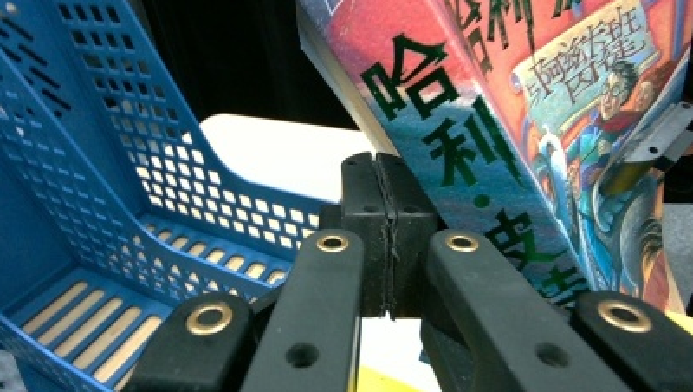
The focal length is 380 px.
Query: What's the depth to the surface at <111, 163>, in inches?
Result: Roughly 14.5 inches from the viewpoint.
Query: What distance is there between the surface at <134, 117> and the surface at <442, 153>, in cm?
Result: It's about 31.0 centimeters.
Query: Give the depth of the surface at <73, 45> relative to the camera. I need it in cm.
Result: The depth is 30.2 centimeters.
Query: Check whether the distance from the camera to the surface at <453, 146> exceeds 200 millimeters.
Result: No
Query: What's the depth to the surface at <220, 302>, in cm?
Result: Looks like 6.3 centimeters.
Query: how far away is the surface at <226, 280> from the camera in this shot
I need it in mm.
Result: Its depth is about 239 millimeters.
